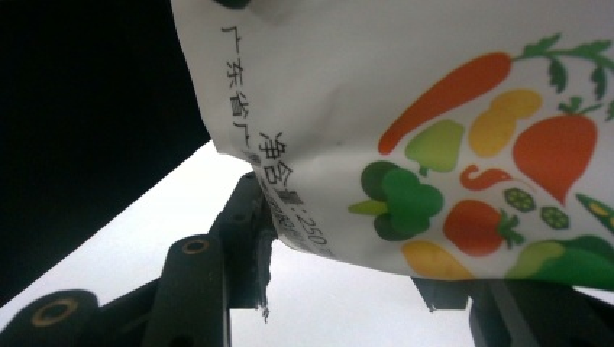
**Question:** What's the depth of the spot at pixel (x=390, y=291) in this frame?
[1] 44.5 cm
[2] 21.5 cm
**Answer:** [2] 21.5 cm

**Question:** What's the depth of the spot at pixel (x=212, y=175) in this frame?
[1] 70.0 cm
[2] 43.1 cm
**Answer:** [2] 43.1 cm

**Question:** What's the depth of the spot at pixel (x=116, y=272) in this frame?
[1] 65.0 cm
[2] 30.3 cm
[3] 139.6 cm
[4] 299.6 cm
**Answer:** [2] 30.3 cm

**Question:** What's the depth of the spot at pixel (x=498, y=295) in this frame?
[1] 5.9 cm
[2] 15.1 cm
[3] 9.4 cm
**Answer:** [1] 5.9 cm

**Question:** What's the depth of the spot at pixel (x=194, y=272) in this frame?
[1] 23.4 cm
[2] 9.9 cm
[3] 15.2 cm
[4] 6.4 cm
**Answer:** [4] 6.4 cm

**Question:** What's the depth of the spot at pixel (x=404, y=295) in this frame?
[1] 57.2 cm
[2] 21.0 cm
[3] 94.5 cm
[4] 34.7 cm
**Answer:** [2] 21.0 cm

